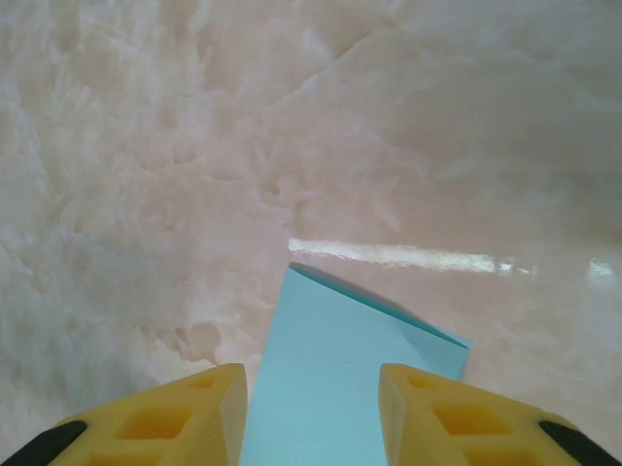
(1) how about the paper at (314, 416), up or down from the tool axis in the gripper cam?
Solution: Down, as the camera sees it.
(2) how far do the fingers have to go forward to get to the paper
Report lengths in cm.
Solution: Still 7.0 cm.
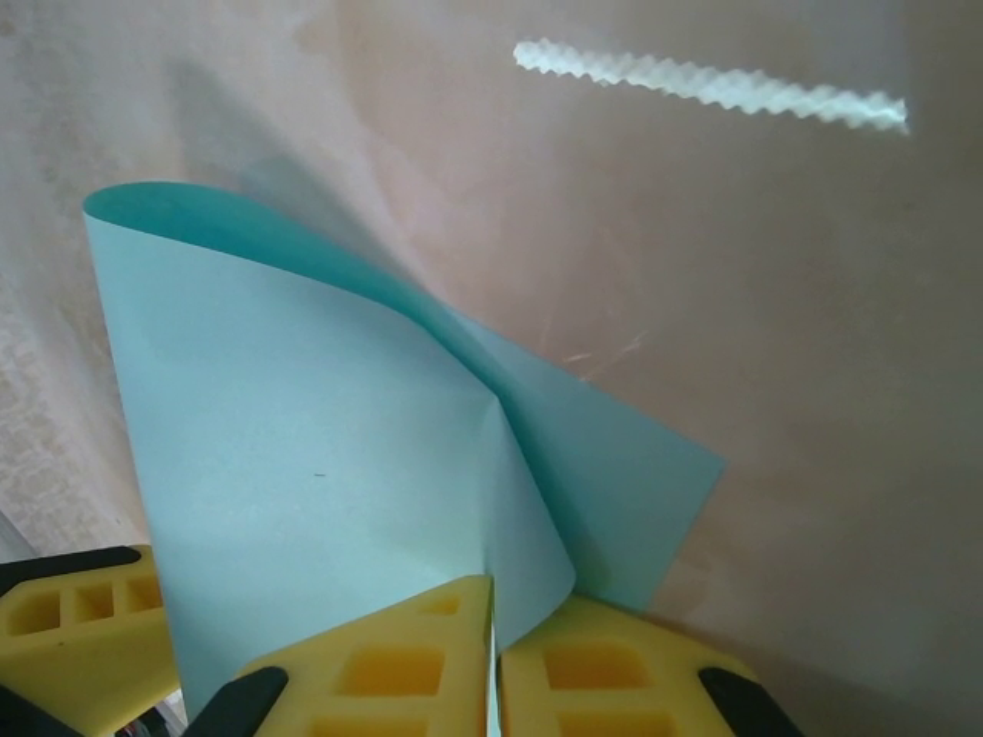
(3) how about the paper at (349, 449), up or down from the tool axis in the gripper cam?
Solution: Up, as the camera sees it.
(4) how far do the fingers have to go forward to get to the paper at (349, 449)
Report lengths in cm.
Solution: Still 0.8 cm.
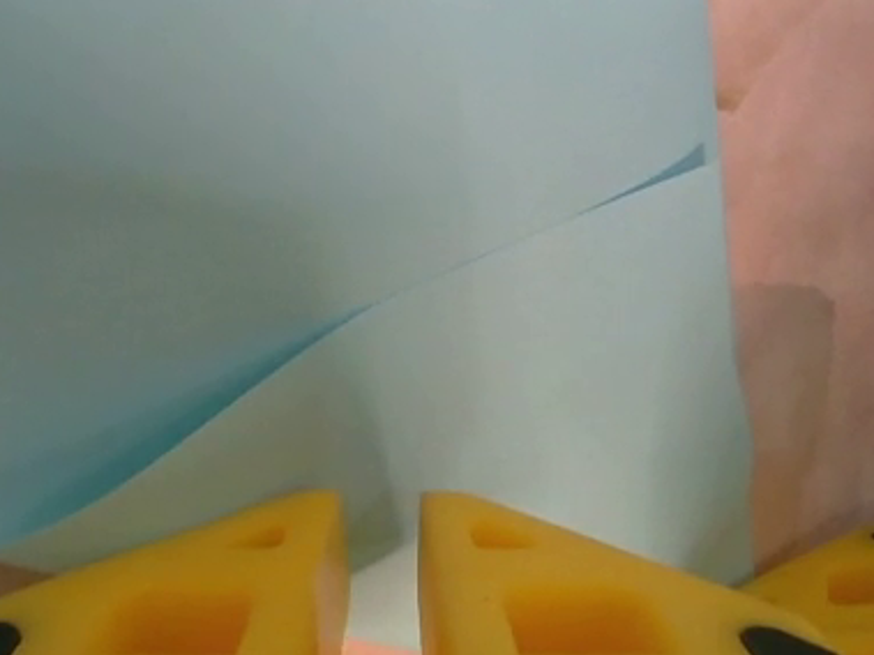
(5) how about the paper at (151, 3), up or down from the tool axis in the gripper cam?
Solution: Up, as the camera sees it.
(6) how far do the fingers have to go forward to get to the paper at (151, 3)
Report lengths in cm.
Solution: Still 0.7 cm.
